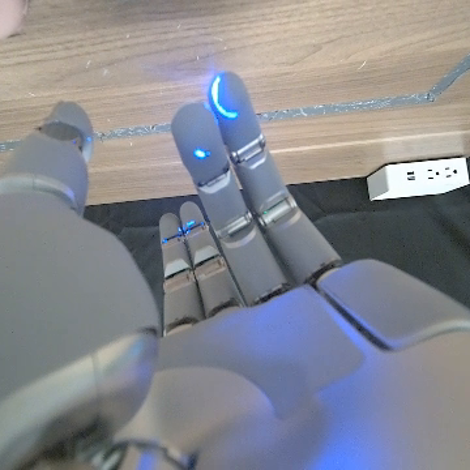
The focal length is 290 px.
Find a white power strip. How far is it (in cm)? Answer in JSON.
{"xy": [431, 176], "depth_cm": 51.1}
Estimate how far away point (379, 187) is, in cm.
54.1
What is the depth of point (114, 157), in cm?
37.1
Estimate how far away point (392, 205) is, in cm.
57.2
